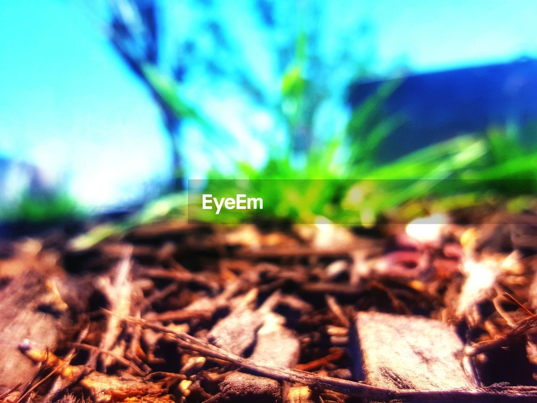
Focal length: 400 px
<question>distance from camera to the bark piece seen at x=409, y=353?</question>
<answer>11.2 cm</answer>
